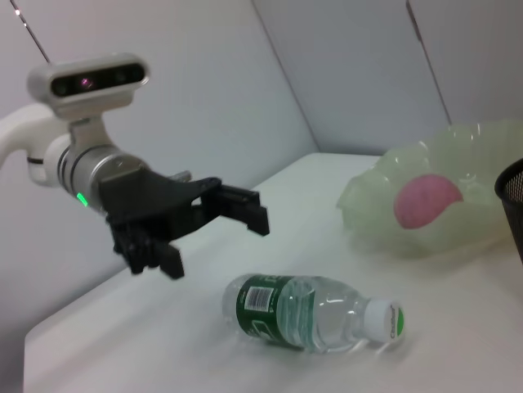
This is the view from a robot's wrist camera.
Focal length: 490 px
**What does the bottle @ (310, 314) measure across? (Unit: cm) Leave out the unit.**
6.3

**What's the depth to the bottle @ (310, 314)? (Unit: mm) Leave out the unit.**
401

